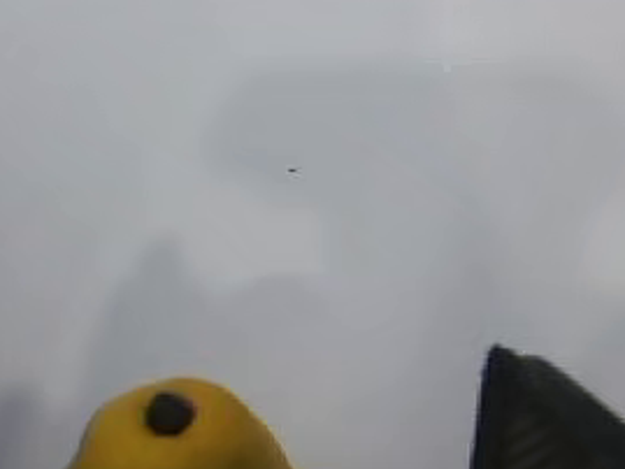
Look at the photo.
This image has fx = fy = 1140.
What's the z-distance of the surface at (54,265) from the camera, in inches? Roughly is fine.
Around 10 in.
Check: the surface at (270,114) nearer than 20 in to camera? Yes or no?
Yes.
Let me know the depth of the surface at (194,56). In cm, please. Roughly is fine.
Around 30 cm.
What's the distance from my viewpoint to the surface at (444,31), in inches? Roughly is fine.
Around 12 in.
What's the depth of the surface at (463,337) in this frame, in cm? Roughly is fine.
Around 24 cm.
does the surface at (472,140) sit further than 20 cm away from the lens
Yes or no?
Yes.
